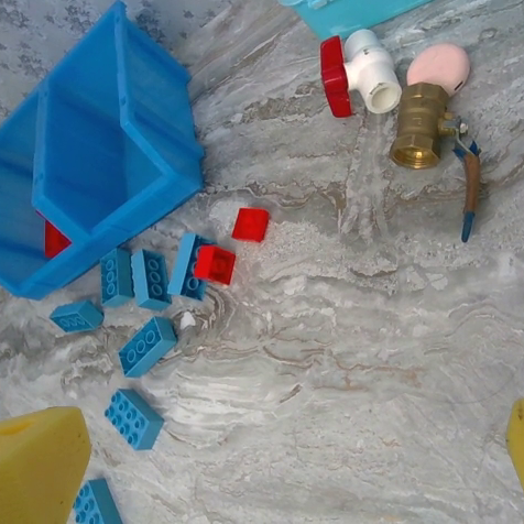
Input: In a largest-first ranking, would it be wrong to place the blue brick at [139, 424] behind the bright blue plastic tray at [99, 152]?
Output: No.
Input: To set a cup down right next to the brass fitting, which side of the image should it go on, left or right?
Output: Right.
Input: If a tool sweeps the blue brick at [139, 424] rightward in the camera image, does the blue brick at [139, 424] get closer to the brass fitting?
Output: Yes.
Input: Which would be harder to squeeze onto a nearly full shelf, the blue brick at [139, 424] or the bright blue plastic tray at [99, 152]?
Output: The bright blue plastic tray.
